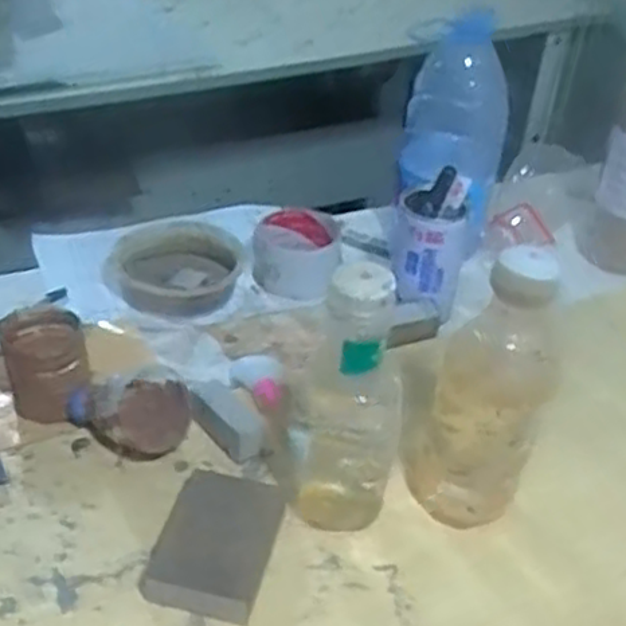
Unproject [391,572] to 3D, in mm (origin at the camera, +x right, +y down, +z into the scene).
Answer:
(53, 176, 610)

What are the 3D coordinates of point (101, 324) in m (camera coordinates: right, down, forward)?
(-0.189, 0.010, 0.801)

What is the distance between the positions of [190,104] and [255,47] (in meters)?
0.140

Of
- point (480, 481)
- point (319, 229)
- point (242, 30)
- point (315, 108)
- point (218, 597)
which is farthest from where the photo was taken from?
point (315, 108)

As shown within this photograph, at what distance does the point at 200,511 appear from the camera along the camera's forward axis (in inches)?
22.93

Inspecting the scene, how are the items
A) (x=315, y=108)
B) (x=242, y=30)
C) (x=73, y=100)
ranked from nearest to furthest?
(x=73, y=100), (x=242, y=30), (x=315, y=108)

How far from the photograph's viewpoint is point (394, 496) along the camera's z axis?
65.9 centimetres

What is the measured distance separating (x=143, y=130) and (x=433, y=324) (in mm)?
714

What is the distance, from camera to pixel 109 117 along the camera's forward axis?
50.62 inches

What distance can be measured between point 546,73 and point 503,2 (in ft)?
0.483

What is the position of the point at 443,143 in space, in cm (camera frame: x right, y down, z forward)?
(12.5, -16.3, 88.3)

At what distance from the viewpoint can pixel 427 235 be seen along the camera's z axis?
79.2 cm

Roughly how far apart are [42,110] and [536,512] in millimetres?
875

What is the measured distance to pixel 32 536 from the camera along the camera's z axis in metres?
0.611

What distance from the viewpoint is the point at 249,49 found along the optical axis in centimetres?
134.8

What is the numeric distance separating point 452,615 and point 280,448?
0.592ft

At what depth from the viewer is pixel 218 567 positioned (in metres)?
0.558

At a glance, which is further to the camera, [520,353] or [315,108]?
[315,108]

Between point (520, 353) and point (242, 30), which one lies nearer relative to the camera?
point (520, 353)

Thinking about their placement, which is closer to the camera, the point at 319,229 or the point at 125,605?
the point at 125,605

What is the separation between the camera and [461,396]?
60.2 centimetres

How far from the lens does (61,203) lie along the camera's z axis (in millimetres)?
1545

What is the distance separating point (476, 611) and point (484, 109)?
0.471m
